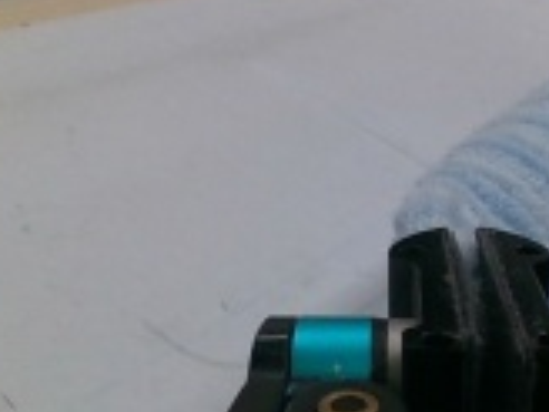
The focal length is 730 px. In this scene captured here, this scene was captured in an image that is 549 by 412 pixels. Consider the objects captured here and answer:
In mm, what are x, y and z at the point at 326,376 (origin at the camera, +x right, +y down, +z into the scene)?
(6, 19, 80)

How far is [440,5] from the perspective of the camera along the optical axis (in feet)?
1.564

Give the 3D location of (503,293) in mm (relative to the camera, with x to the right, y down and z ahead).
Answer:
(27, 10, 83)

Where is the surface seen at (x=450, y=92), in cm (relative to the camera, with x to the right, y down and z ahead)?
(9.2, -5.9, 37.4)

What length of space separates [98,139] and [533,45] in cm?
28.1

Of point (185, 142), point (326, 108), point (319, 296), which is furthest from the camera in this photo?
point (326, 108)

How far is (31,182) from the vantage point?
27.2cm

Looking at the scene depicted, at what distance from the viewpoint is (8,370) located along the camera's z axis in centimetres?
20.3

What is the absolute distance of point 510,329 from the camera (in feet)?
0.250

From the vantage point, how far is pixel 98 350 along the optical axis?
0.211m

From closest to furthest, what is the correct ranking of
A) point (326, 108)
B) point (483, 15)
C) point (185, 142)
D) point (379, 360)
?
point (379, 360) < point (185, 142) < point (326, 108) < point (483, 15)

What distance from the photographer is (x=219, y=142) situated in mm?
307

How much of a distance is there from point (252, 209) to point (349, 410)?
0.204 metres

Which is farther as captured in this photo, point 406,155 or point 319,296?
point 406,155

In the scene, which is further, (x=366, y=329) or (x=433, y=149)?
(x=433, y=149)

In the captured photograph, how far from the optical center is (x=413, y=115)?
13.63 inches

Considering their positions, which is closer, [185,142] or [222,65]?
[185,142]

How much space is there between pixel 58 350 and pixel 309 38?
0.247m

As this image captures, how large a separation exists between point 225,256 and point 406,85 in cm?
16.8

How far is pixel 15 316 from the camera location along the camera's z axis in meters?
0.220

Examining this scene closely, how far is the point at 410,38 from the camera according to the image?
0.425 m

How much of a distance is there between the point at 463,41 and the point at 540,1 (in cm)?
12.4

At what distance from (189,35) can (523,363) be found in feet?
1.108
